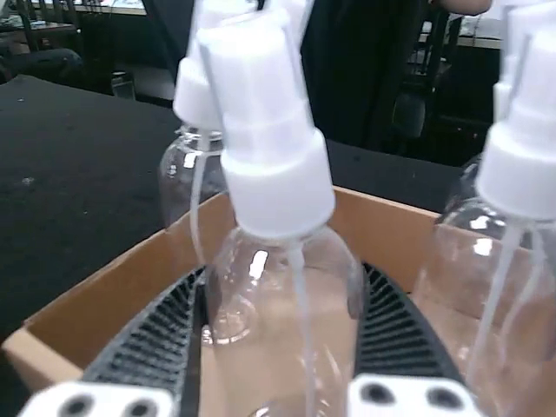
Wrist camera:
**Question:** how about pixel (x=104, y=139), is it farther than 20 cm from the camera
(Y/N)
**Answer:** Y.

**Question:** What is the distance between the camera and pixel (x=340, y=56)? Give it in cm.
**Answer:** 58

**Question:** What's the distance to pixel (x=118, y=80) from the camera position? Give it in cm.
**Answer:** 206

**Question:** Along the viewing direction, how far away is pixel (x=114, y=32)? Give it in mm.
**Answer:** 2008

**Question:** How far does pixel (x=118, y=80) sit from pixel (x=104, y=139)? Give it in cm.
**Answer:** 192

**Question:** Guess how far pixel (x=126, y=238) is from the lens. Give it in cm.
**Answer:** 24

